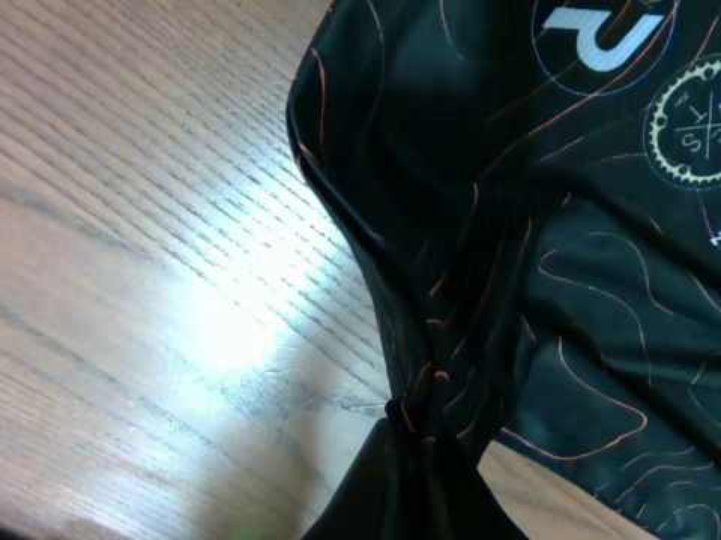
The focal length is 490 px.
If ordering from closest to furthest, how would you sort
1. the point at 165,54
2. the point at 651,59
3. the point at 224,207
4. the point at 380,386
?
the point at 651,59 → the point at 165,54 → the point at 224,207 → the point at 380,386

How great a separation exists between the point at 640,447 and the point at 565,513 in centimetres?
5.5

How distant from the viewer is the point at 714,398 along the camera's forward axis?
0.20 m

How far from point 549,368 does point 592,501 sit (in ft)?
0.28

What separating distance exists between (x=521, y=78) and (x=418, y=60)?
0.115 ft

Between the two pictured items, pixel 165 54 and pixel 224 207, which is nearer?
pixel 165 54

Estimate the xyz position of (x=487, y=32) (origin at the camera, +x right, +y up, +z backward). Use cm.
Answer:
(4.1, 7.7, -15.3)

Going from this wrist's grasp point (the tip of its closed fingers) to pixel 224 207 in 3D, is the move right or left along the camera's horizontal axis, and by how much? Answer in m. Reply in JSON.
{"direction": "left", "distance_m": 0.060}

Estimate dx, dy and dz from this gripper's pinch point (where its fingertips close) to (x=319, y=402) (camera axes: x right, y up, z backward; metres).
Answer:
(-0.027, -0.026, -0.130)

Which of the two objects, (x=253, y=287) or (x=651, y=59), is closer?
(x=651, y=59)

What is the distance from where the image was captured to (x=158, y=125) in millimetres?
182

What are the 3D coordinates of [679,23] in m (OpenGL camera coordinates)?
(0.101, 0.078, -0.143)

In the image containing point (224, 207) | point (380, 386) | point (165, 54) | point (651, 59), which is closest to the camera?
point (651, 59)

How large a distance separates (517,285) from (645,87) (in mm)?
82

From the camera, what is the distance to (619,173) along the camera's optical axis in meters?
0.17

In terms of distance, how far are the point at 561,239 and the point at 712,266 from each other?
0.199ft

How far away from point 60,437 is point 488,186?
23.6cm

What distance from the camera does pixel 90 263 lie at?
0.688 ft

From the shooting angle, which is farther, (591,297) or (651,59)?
(591,297)

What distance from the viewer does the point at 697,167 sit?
16.0cm

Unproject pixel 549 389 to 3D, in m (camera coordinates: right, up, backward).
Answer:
(0.081, -0.051, -0.202)

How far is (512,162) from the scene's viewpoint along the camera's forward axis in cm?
16.9

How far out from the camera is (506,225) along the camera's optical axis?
0.18m

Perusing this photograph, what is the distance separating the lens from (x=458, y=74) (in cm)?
16.0

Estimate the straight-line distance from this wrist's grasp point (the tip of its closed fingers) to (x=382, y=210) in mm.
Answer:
102

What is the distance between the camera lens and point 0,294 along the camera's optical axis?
0.22 metres

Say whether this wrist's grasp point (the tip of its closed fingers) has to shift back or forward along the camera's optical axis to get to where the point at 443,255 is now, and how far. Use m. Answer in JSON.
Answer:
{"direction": "forward", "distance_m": 0.089}
